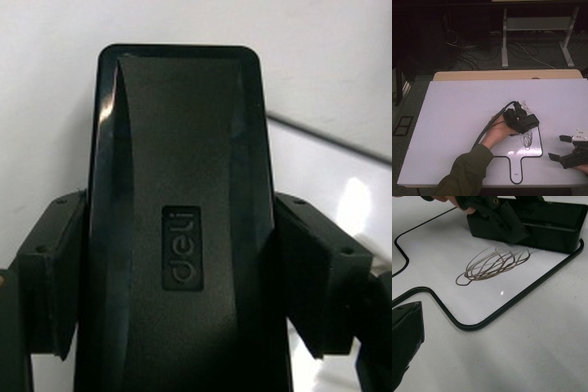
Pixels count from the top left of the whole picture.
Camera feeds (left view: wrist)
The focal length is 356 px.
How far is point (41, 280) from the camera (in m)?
0.066
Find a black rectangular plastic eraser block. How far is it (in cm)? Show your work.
Location: (183, 221)
Edges: (88, 218), (271, 218)
Span in the image = 271 − 88 = 183 px
Actual span ≈ 4.3 cm
Distance from the camera = focal length × actual span ÷ span in the image = 356 × 4.3 ÷ 183 = 8.4 cm
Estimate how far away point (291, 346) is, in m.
0.110
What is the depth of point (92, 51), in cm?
15.3
